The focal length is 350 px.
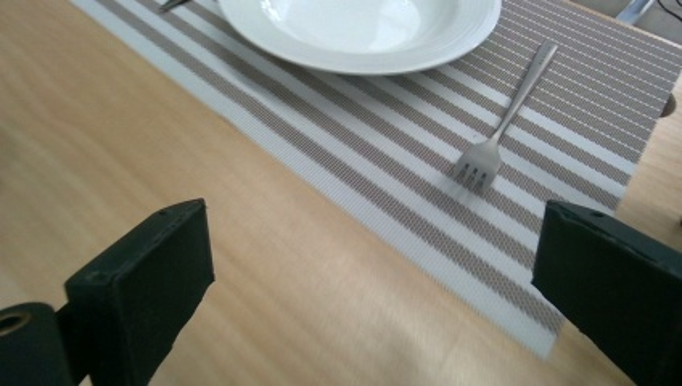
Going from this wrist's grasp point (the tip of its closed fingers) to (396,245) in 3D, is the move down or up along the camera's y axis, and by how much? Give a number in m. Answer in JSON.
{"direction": "down", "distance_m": 0.022}

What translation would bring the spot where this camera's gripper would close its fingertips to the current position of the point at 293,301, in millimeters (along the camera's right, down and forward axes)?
(-32, 48, 62)

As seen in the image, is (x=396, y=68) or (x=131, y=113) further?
(x=131, y=113)

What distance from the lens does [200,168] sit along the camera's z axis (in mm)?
213

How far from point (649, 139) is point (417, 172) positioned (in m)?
0.17

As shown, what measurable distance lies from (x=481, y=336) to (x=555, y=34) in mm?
266

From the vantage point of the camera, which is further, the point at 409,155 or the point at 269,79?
the point at 269,79

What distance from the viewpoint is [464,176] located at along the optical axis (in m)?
0.22

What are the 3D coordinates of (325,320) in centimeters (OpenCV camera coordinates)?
(-0.7, 6.3, 17.1)

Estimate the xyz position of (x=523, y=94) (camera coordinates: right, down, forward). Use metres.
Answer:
(0.132, -0.071, 0.250)

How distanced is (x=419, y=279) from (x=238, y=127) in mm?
147

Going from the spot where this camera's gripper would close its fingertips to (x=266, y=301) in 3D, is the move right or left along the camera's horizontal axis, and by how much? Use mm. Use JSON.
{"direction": "left", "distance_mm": 46}

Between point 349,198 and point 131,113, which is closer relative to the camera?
point 349,198

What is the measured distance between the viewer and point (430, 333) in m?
0.17

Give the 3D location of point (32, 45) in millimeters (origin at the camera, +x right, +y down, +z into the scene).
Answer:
(-234, -112, 265)

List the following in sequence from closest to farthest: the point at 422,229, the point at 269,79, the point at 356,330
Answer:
the point at 356,330 < the point at 422,229 < the point at 269,79

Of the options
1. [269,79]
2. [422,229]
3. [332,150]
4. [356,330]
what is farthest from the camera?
[269,79]

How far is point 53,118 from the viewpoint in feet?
0.75

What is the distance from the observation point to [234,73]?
256 millimetres

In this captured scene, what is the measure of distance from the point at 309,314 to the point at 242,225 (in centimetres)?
6.2

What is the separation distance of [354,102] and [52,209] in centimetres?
19.4

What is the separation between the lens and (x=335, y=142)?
22.7 centimetres

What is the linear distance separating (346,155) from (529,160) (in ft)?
0.39

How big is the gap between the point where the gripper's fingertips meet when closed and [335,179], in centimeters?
10.2

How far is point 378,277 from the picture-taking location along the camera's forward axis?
18.2 cm

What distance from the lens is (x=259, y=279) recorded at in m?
0.18

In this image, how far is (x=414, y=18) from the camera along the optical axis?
0.28m
